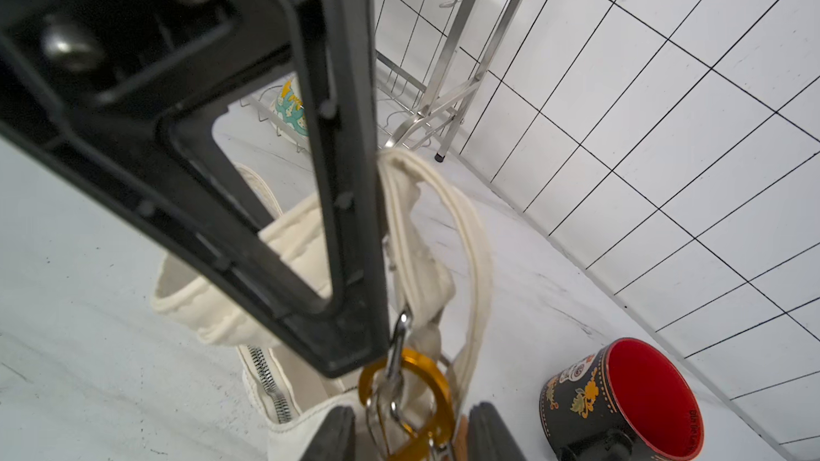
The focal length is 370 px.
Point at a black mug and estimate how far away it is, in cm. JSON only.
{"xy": [630, 438], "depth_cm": 32.3}
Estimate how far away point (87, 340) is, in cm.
31.9
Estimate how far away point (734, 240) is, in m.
0.46
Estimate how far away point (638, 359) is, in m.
0.38
